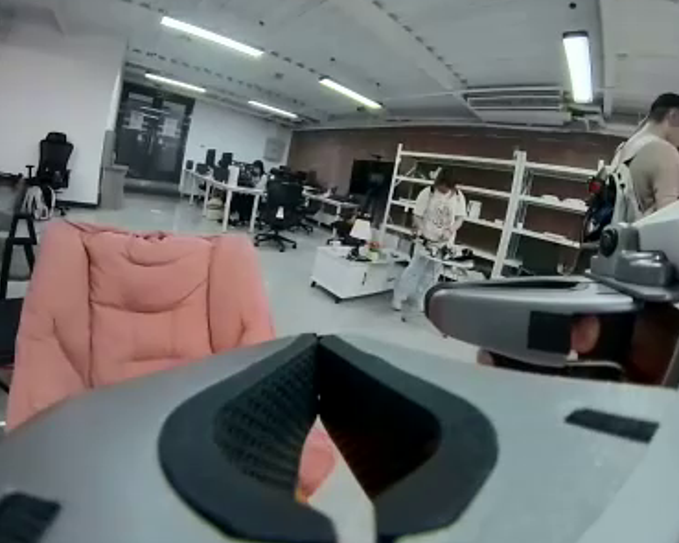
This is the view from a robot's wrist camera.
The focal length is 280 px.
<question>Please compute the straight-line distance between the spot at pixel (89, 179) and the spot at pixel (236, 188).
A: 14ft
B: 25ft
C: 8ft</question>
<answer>C</answer>
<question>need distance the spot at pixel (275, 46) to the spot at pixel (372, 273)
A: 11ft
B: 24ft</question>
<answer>A</answer>
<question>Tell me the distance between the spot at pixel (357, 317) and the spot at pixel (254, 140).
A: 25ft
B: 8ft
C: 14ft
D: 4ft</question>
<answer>C</answer>
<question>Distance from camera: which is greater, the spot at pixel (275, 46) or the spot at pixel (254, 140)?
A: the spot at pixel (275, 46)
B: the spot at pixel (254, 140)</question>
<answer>B</answer>
